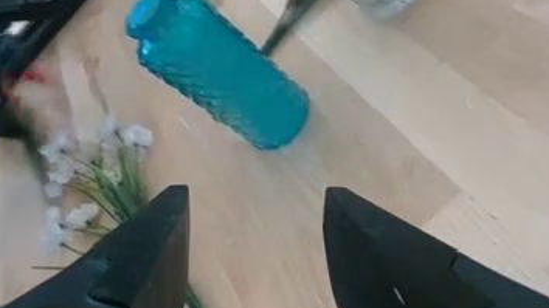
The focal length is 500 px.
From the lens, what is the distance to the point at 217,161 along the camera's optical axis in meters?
0.382

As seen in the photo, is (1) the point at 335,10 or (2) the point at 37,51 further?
(2) the point at 37,51

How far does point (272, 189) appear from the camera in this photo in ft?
1.119

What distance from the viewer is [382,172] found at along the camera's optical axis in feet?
0.986

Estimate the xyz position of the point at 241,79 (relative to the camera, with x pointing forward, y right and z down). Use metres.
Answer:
(0.299, -0.021, -0.045)

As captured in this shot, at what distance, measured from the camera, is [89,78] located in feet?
1.855

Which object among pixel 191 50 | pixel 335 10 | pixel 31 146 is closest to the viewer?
pixel 191 50

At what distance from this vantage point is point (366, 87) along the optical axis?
332mm

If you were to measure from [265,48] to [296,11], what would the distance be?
1.51 inches

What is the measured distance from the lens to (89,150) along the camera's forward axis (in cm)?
48.2

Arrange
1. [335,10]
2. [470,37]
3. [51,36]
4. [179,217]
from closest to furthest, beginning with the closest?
[179,217] → [470,37] → [335,10] → [51,36]

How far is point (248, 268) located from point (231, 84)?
118 mm

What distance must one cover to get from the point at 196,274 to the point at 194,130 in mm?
122

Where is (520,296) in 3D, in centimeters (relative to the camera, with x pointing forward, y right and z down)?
(6.8, 3.0, 1.8)

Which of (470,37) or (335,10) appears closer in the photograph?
(470,37)

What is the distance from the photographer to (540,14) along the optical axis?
286 mm

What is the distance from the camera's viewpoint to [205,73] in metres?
0.285

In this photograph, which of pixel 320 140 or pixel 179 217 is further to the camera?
pixel 320 140

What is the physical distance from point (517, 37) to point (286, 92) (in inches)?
5.31

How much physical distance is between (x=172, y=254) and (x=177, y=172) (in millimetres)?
329

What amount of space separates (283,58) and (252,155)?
3.29 inches

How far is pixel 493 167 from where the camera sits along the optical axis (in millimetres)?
266

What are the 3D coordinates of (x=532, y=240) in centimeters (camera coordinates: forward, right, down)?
(24.4, 11.5, 3.8)
